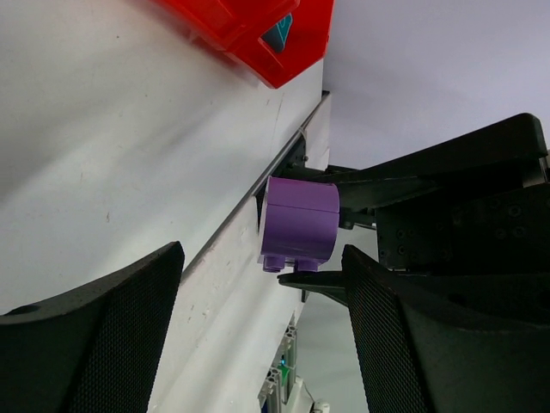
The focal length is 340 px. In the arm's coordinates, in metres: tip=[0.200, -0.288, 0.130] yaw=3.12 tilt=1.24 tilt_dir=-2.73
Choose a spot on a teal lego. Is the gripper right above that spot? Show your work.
Teal lego: at (280, 33)
Going straight down, the gripper lands at: (260, 248)
Gap right in the image ≈ 0.216 m
Gap up in the image ≈ 0.087 m
Image right, in the arm's axes = (cos(yaw), sin(yaw)) = (cos(3.12), sin(3.12)) = (-1.000, 0.022)
Image up, in the arm's axes = (-sin(yaw), cos(yaw)) = (-0.022, -1.000)
Move = gap right × image right + gap up × image up = 0.216 × (-1.000, 0.022) + 0.087 × (-0.022, -1.000) = (-0.218, -0.082) m
Target = tip + move = (0.200, -0.288) + (-0.218, -0.082) = (-0.018, -0.370) m
Distance to move = √((-0.218)² + (-0.082)²) = 0.233 m
Lined up (within 0.02 m)? 0.233 ≥ 0.02, so no
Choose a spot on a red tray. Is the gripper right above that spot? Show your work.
Red tray: at (248, 33)
Going straight down, the gripper lands at: (260, 248)
Gap right in the image ≈ 0.142 m, after correcting for the viewing angle (in raw pixels, the point is left of the landing spot)
Gap up in the image ≈ 0.085 m
Image right, in the arm's axes = (cos(yaw), sin(yaw)) = (cos(3.12), sin(3.12)) = (-1.000, 0.022)
Image up, in the arm's axes = (-sin(yaw), cos(yaw)) = (-0.022, -1.000)
Move = gap right × image right + gap up × image up = 0.142 × (-1.000, 0.022) + 0.085 × (-0.022, -1.000) = (-0.144, -0.082) m
Target = tip + move = (0.200, -0.288) + (-0.144, -0.082) = (0.056, -0.370) m
Distance to move = √((-0.144)² + (-0.082)²) = 0.166 m
Lined up (within 0.02 m)? 0.166 ≥ 0.02, so no
